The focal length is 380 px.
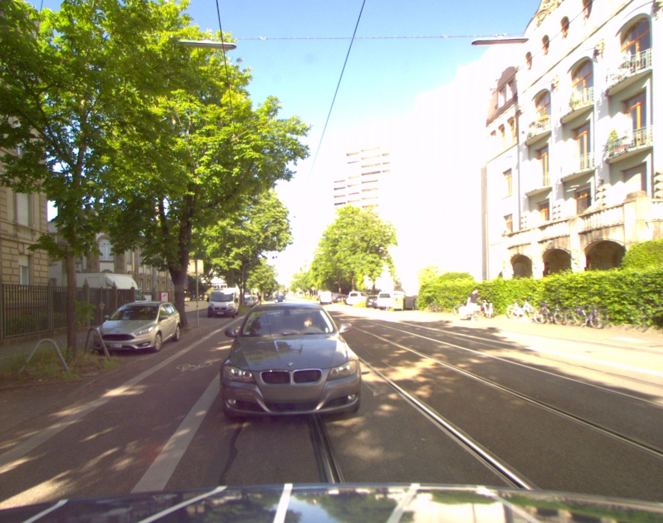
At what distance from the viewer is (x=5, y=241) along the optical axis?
59.0 ft

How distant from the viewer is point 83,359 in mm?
8180

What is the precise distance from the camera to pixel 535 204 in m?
27.2

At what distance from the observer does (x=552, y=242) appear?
74.4ft

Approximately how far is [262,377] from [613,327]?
14.3 metres

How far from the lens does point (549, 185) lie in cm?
2629

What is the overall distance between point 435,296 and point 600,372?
20635 mm

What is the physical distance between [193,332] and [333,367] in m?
13.4

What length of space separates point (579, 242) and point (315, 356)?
20859 mm

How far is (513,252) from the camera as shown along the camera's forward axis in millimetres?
26299

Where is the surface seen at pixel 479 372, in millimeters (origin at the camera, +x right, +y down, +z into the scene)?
(3038, 2350, 8106)

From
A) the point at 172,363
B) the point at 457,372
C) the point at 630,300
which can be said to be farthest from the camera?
the point at 630,300

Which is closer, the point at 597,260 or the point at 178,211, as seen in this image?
the point at 178,211

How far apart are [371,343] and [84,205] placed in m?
8.93

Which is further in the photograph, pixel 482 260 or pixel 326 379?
pixel 482 260

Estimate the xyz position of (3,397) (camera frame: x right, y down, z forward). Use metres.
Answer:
(-5.65, 2.31, 5.64)

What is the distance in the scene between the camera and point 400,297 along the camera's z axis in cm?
3299

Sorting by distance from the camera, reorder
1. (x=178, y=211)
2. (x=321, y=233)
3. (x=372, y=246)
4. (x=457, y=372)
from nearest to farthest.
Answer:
1. (x=457, y=372)
2. (x=178, y=211)
3. (x=372, y=246)
4. (x=321, y=233)

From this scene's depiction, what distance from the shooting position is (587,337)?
13265mm

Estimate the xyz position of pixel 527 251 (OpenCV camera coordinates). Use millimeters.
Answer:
(11936, -472, 25080)

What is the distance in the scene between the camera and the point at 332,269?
7086 cm

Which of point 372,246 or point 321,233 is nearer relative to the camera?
point 372,246

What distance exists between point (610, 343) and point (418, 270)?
32.8m
